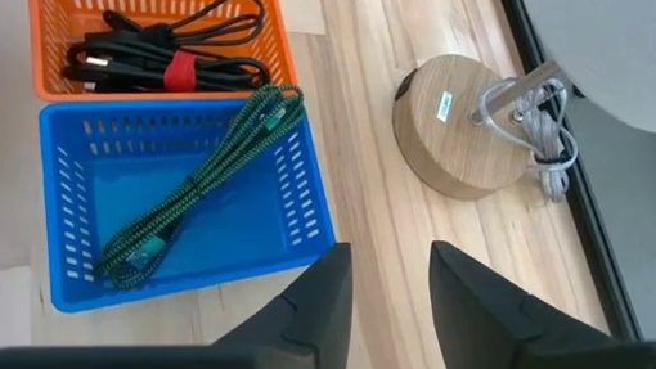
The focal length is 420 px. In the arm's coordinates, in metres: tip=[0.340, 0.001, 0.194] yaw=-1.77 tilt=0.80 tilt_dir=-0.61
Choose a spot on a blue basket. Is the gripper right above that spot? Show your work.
Blue basket: pixel (89, 174)
Spot straight below the gripper: (256, 312)
Offset right in the image ≈ -0.117 m
Offset up in the image ≈ 0.081 m
Image right, in the arm's axes = (cos(yaw), sin(yaw)) = (cos(-1.77), sin(-1.77)) = (-0.198, -0.980)
Image up, in the arm's axes = (-sin(yaw), cos(yaw)) = (0.980, -0.198)
Move = offset right * image right + offset up * image up = -0.117 * (-0.198, -0.980) + 0.081 * (0.980, -0.198) = (0.103, 0.099) m
Goal = tip + move = (0.340, 0.001) + (0.103, 0.099) = (0.443, 0.100) m
Length of the move = sqrt(0.103^2 + 0.099^2) = 0.143 m
Lined up (within 0.02 m)? 0.143 >= 0.02, so no
